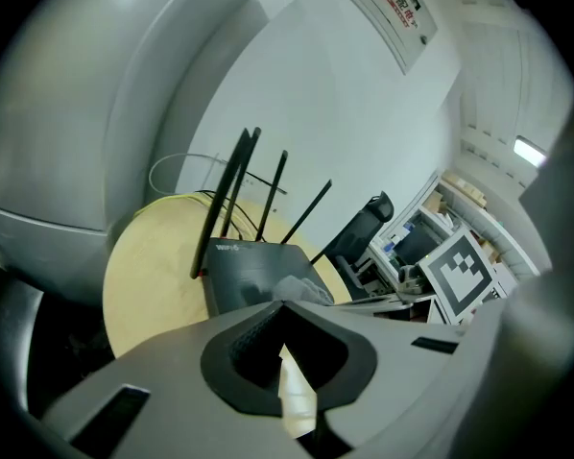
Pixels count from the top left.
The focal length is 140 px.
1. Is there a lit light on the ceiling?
Yes, there is a bright light on the ceiling at the right.
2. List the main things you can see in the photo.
router with antennas, round yellow surface, grey cloth, cables, office chair, black-and-white marker board, shelves, ceiling light
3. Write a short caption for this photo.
A wide-angle gripper view of a black Wi-Fi router on a round, pale yellow surface in a white room.
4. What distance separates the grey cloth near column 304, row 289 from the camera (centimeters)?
Approx. 18.5 centimetres
